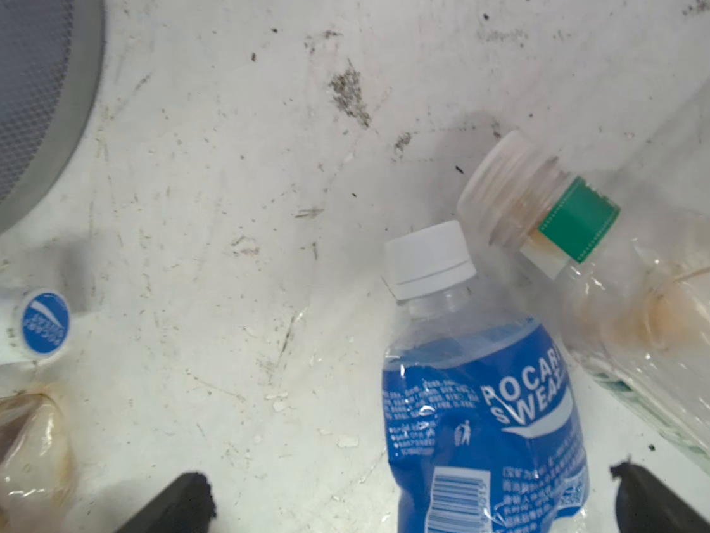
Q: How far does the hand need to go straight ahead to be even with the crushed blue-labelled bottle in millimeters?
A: about 32 mm
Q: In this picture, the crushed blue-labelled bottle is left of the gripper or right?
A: right
